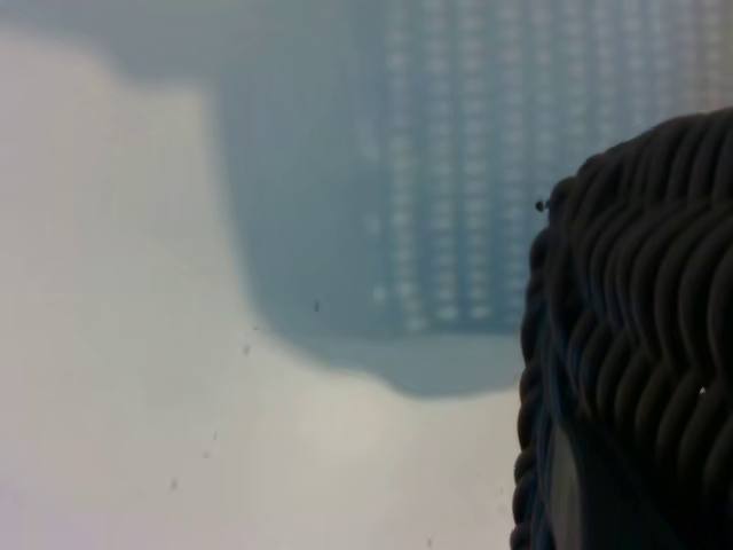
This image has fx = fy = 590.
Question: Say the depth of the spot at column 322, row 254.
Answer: 17.9 cm.

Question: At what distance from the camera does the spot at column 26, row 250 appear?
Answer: 16.2 cm.

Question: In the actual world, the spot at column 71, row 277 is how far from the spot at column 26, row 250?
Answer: 1.3 cm.

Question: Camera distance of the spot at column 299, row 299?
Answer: 18.1 cm.

